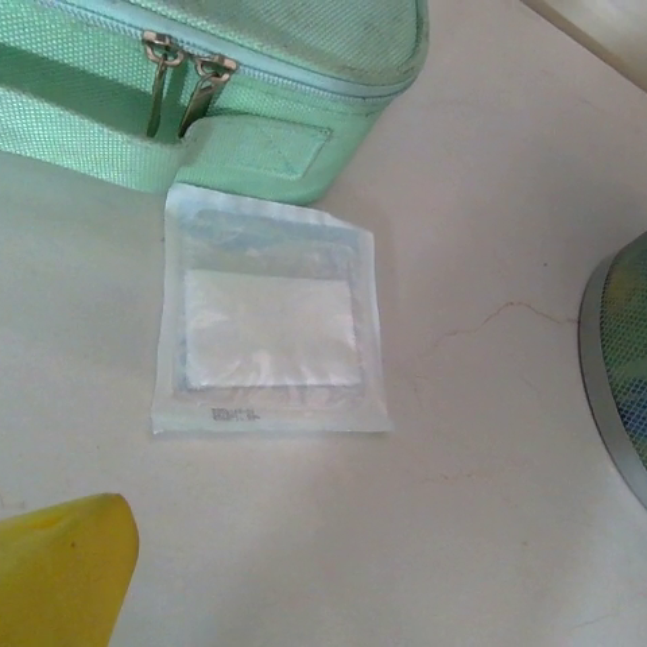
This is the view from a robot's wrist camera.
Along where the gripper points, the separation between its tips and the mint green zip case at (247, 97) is 13 centimeters.
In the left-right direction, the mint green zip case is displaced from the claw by 5 centimeters left.
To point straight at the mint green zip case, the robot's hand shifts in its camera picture up.
